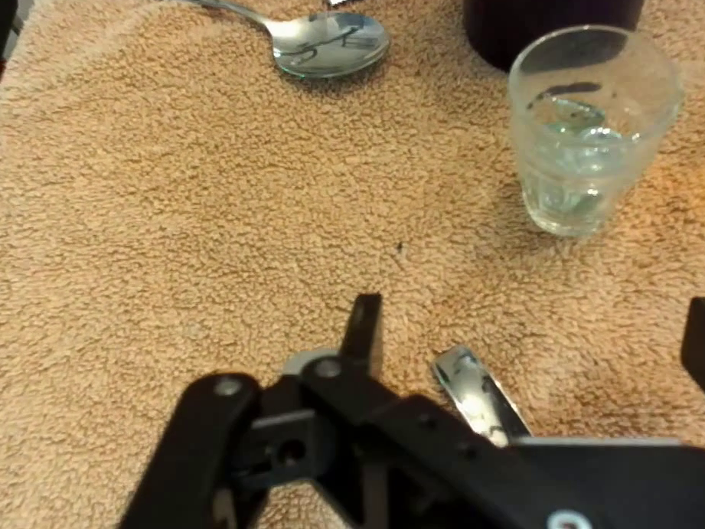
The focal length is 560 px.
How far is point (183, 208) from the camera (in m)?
0.23
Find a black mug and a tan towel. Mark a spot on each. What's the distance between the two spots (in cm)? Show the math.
Black mug: pixel (517, 9), depth: about 22.5 cm
Tan towel: pixel (201, 194), depth: about 23.7 cm
Gap across the image: about 15.0 cm
Depth gap = 23.7 - 22.5 = 1.2 cm
Total distance = sqrt(gap across the image^2 + depth gap^2) = sqrt(15.0^2 + 1.2^2) = 15.0 cm
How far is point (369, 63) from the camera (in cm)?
24.3
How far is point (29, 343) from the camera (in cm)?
21.3
